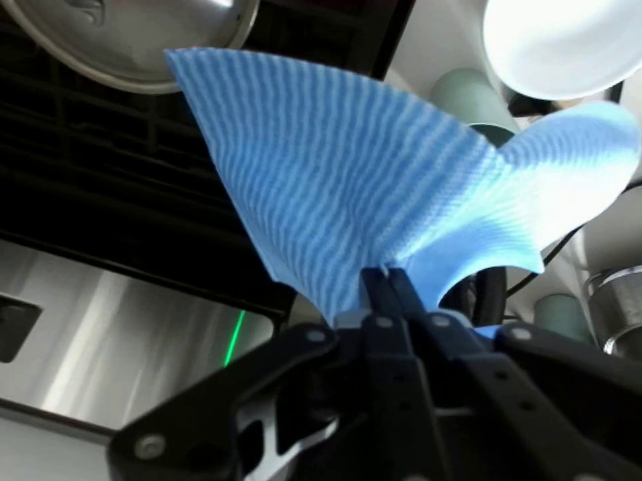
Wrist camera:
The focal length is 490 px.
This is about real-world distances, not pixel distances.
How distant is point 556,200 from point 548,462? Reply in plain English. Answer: Close to 13.0 centimeters.
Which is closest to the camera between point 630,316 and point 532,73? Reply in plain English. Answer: Point 532,73, I think.
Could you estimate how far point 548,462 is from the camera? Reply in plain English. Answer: It's 7.5 centimeters away.
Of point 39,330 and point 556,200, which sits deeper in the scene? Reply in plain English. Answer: Point 39,330 is further away.
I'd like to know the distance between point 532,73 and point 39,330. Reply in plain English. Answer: Best guess: 56.2 centimeters.
